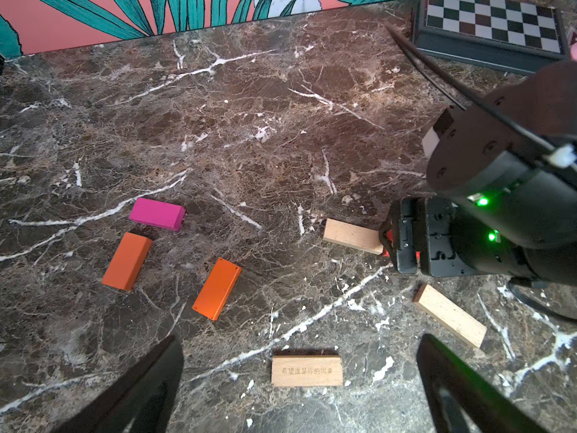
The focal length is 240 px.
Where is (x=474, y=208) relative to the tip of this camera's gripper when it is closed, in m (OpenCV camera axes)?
(0.090, -0.052, 0.022)

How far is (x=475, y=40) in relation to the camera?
0.391 m

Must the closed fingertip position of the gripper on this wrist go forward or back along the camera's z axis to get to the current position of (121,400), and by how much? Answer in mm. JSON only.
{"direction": "back", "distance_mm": 28}

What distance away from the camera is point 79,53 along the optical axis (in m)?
0.430

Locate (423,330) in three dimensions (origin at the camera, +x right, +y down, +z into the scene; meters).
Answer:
(0.159, 0.125, 0.282)

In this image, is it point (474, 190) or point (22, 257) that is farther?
point (22, 257)

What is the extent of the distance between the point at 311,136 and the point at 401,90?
0.180 m

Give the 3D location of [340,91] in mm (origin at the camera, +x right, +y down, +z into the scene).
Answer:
(88, -197, 400)

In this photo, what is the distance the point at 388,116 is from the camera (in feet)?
1.256

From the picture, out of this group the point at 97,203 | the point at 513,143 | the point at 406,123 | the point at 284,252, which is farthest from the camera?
the point at 406,123

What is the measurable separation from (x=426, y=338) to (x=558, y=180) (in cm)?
8.5

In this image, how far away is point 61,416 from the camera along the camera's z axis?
0.261 metres

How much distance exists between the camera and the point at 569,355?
0.271m

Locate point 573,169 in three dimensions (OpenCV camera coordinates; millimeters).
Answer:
(113, -17, 92)

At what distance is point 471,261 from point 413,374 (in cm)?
14.9

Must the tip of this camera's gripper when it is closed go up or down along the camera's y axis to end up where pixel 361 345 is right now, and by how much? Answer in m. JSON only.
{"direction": "down", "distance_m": 0.089}

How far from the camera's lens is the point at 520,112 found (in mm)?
100

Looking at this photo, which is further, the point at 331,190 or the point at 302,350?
the point at 331,190

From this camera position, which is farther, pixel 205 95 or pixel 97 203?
pixel 205 95

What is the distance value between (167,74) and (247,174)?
232 mm

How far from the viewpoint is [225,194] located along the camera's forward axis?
340 mm

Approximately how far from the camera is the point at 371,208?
33.2cm

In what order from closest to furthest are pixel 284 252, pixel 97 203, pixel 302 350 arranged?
pixel 302 350, pixel 284 252, pixel 97 203

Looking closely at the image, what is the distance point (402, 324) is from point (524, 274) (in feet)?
0.499

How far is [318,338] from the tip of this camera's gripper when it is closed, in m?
0.204

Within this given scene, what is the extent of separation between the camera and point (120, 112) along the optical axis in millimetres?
387

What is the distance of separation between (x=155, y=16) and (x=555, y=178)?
1.965ft
